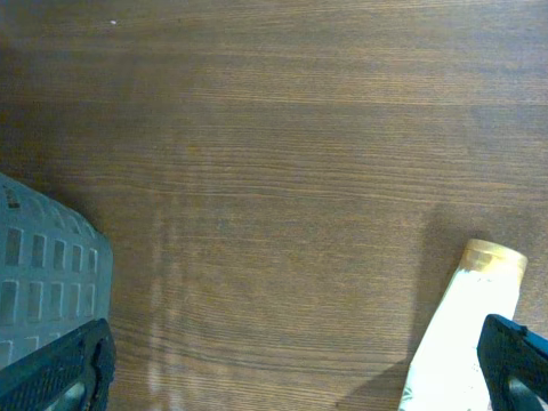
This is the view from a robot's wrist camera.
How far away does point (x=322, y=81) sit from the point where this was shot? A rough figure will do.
40 centimeters
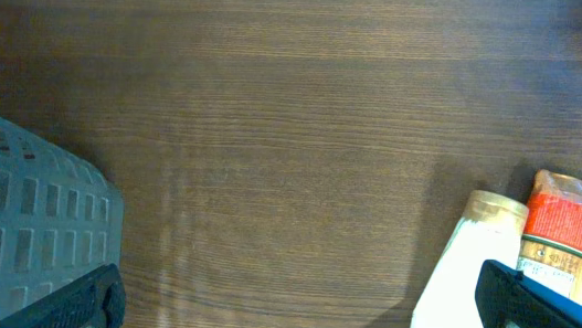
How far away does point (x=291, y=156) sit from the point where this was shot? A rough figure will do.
38 centimeters
